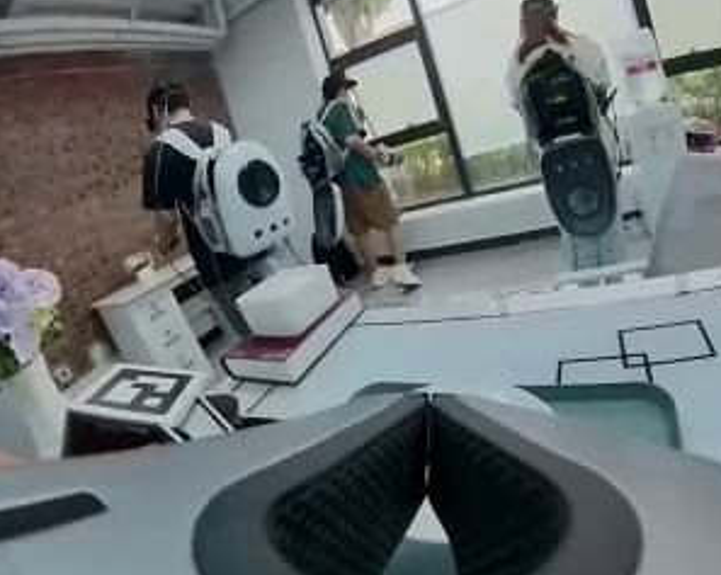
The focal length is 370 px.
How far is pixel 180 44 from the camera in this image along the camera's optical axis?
9.450ft

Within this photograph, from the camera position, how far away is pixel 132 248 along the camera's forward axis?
2.75 m

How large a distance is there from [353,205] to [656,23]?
107.14 inches

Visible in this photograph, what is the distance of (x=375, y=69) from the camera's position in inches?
115.50

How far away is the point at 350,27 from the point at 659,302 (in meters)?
3.48

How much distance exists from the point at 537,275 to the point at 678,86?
6.316 feet

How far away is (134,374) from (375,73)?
3366mm

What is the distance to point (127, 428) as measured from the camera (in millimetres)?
196

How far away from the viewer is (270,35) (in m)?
2.94

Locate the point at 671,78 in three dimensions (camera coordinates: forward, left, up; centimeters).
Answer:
(184.2, -231.5, 153.3)

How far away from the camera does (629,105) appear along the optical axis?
1732 mm

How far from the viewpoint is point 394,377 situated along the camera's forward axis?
1.587ft

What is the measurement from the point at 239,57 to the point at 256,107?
1.800 feet

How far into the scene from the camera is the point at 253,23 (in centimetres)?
295.0

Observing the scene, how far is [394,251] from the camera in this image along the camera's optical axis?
2.74 meters

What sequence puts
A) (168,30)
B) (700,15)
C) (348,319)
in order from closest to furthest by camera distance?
1. (348,319)
2. (700,15)
3. (168,30)

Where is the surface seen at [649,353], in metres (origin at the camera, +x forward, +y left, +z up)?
(0.320, -0.302, -0.083)

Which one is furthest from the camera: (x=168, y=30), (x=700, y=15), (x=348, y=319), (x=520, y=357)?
(x=168, y=30)

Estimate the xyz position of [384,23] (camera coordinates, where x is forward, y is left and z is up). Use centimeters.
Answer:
(269.0, -12.8, 228.8)

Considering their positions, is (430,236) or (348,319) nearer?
(348,319)

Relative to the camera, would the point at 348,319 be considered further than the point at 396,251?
No

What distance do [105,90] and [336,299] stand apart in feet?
10.31

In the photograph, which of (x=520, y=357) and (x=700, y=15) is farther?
(x=700, y=15)
